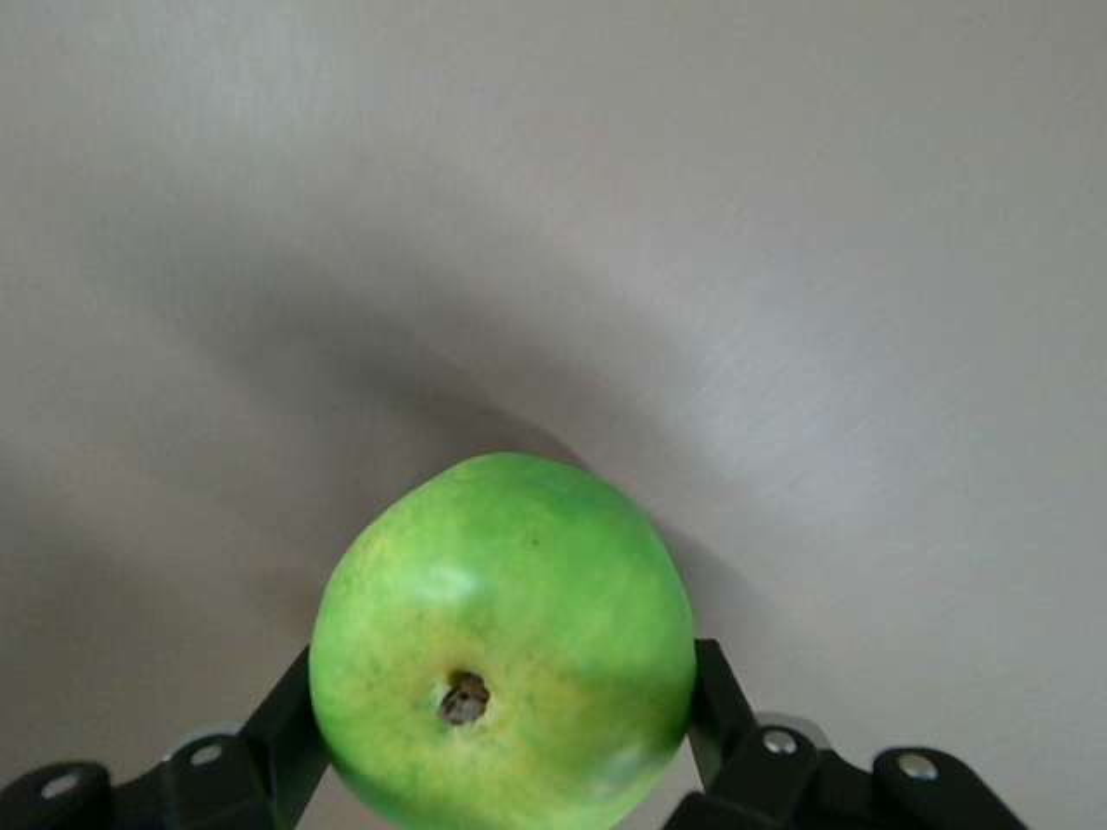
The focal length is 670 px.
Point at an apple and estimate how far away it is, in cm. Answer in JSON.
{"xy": [502, 657], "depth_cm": 11.6}
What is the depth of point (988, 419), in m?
0.188
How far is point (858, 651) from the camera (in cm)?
19.5
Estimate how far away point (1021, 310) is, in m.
0.185
